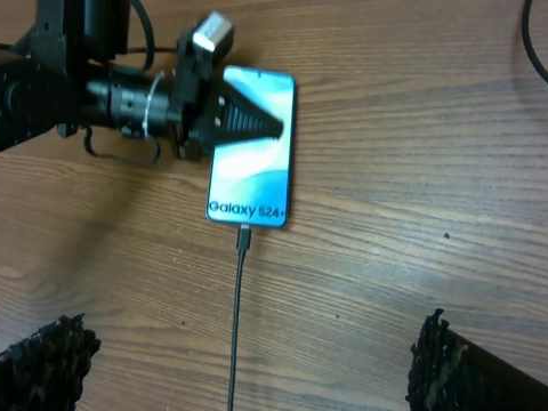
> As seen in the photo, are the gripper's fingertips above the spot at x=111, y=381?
yes
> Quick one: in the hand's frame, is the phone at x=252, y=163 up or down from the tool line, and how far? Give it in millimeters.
down by 40 mm
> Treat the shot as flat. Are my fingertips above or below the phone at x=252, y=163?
below
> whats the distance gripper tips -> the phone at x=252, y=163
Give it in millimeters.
265 mm
